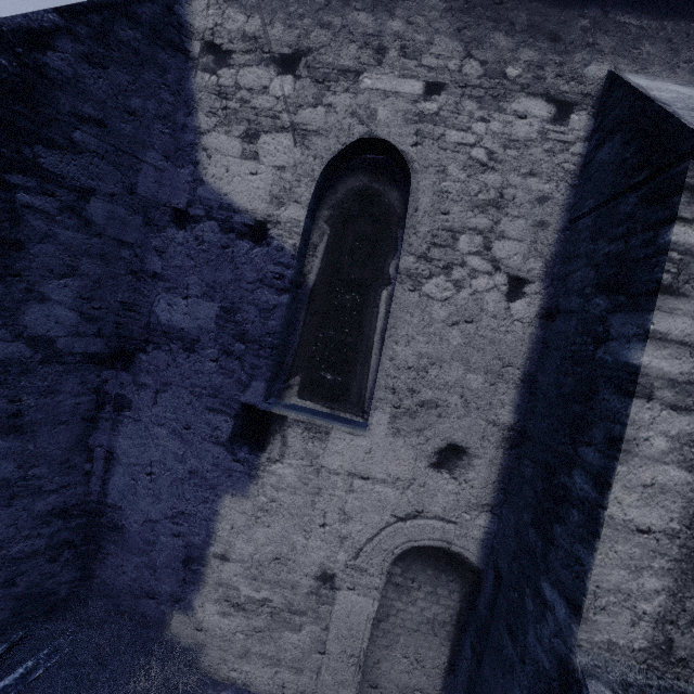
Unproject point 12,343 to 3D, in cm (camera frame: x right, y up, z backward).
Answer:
(-274, 3, -284)

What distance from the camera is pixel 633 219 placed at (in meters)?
2.15

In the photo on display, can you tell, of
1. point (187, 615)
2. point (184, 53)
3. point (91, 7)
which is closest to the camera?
point (91, 7)

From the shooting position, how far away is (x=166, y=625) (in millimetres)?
3494

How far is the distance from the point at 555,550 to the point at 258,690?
10.7 ft

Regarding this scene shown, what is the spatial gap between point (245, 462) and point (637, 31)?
501 centimetres

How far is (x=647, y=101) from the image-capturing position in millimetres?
2229

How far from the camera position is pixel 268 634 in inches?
133

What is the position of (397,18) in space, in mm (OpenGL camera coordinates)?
(439, 2858, -3023)

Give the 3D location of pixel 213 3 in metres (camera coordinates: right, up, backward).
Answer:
(-1.23, 3.14, -3.18)

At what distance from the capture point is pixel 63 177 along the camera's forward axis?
2.84 metres

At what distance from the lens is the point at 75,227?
9.71 ft

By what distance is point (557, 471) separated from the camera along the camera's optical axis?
7.79ft

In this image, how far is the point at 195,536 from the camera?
3.42 metres

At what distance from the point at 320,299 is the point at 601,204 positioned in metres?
2.41

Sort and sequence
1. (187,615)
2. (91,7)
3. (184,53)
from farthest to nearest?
(187,615) > (184,53) > (91,7)

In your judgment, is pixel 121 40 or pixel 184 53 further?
pixel 184 53

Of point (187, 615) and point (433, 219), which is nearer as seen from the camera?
point (433, 219)

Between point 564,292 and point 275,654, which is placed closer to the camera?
point 564,292

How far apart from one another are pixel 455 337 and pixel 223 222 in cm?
239

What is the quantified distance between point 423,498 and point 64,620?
3.67 m

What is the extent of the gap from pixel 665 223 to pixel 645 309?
474 mm

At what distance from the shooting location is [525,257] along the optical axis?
3004mm
